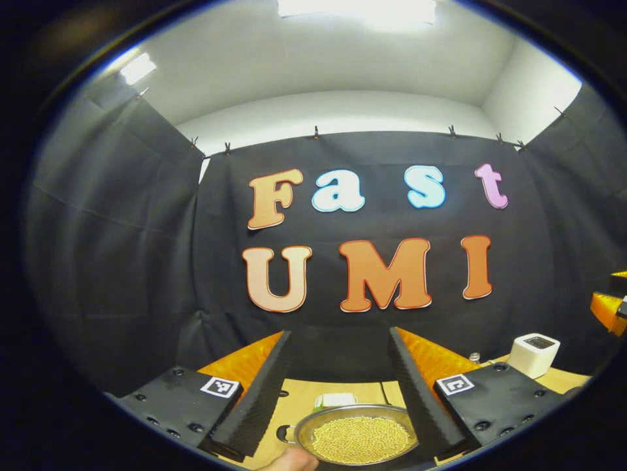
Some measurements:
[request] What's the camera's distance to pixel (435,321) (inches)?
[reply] Depth: 24.9 in.
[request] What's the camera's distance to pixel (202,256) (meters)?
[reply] That's 0.881 m.
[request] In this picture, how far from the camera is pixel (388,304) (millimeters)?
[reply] It's about 685 mm away.
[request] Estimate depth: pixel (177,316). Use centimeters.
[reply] Pixel (177,316) sits about 68.1 cm away.
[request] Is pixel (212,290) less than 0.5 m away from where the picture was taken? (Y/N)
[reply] N
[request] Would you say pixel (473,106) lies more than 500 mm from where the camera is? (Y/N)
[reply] Y
